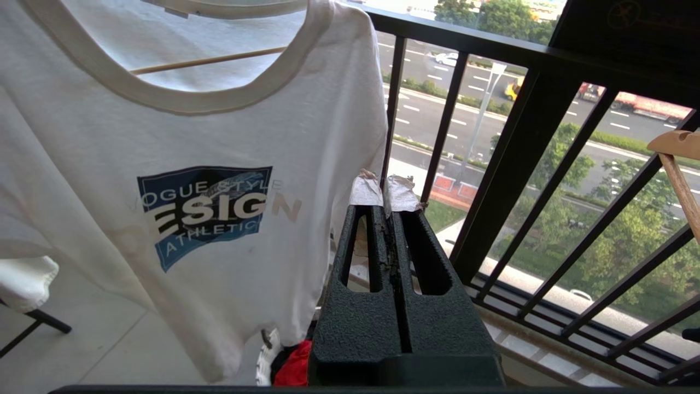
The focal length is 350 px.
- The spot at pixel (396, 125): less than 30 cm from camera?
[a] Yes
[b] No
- b
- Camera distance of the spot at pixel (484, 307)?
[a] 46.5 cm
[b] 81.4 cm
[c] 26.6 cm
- b
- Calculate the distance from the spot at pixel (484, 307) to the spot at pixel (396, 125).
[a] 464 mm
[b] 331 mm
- a
